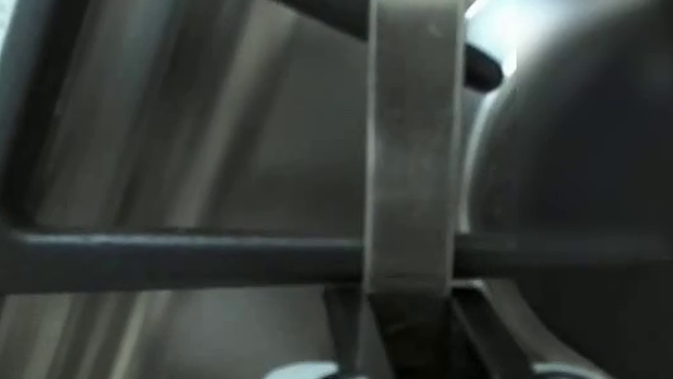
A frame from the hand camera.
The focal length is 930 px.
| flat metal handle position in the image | (418, 49) |
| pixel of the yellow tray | No yellow tray in this image |
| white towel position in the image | Not found |
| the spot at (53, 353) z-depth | 21.7 cm |
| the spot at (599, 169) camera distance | 20.2 cm |
